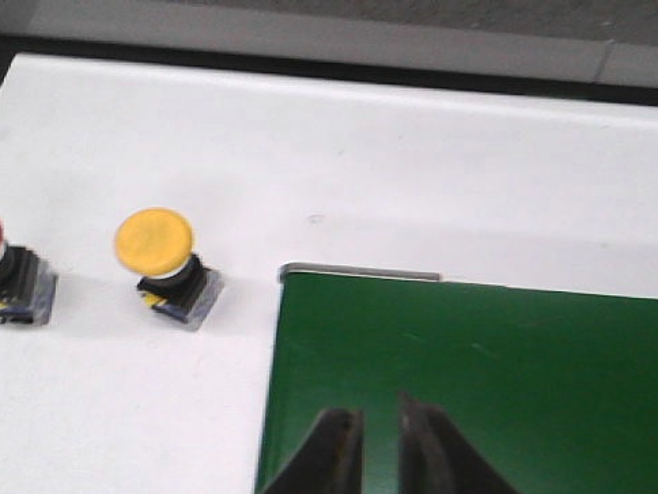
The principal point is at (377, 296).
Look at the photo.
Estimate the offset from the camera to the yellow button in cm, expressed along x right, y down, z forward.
(-11.1, -2.9, 33.3)
